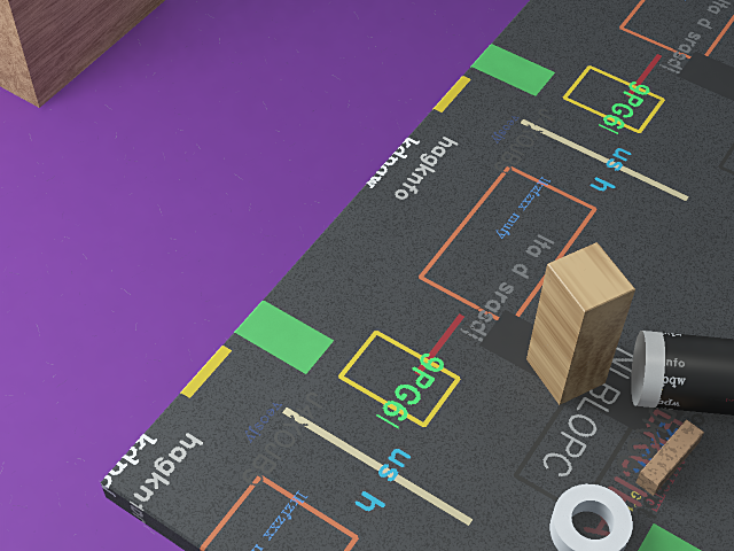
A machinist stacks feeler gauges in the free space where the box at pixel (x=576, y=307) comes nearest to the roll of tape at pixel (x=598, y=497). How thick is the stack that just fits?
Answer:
0.081 metres
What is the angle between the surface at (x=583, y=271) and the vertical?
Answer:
90 degrees
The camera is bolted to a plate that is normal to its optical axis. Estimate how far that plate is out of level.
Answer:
37 degrees
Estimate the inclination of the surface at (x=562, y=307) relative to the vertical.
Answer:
0 degrees
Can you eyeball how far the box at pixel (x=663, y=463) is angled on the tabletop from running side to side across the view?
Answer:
47 degrees
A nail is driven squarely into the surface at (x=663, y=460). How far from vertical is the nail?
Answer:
0 degrees
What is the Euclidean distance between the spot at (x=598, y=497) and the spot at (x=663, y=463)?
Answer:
0.061 metres
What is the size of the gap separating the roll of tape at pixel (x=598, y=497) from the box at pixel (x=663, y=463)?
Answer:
0.028 metres
